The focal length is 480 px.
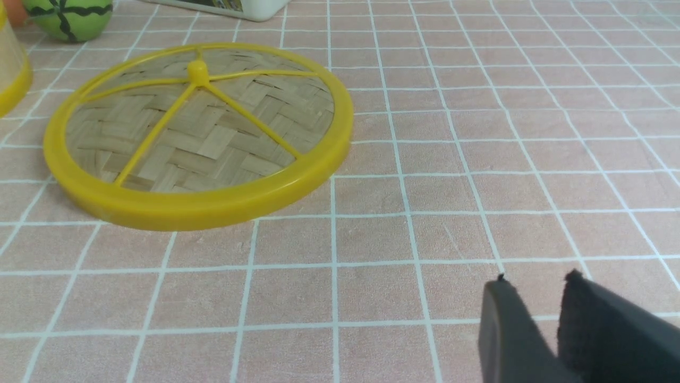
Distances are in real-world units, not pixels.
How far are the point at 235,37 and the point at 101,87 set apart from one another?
159 mm

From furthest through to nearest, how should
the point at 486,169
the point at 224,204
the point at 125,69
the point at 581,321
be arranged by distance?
the point at 125,69 → the point at 486,169 → the point at 224,204 → the point at 581,321

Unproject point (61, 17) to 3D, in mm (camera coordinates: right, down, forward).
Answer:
(-264, -167, 442)

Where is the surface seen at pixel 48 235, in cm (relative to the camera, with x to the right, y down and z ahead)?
(-18.4, 2.1, 29.5)

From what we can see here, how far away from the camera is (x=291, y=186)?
0.305m

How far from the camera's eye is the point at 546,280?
10.64 inches

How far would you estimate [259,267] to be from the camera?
10.89 inches

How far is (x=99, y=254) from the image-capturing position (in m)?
0.284

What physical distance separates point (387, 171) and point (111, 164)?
18.1 cm

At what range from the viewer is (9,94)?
0.390 metres

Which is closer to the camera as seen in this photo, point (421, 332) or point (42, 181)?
point (421, 332)

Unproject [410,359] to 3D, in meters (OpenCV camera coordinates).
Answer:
(0.029, 0.077, 0.234)

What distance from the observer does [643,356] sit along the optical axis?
8.1 cm

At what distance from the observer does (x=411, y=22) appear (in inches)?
20.64

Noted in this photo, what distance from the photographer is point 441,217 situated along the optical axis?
0.306 m

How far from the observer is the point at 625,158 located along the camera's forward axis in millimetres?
352

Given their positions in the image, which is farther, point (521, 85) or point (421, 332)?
point (521, 85)

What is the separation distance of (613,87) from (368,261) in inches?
11.64

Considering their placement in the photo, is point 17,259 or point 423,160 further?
point 423,160

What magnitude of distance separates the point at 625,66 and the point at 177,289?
435 mm

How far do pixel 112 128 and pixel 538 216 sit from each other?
0.289 metres

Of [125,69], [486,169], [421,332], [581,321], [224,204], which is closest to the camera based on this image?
[581,321]

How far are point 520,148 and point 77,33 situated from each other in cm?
41.8
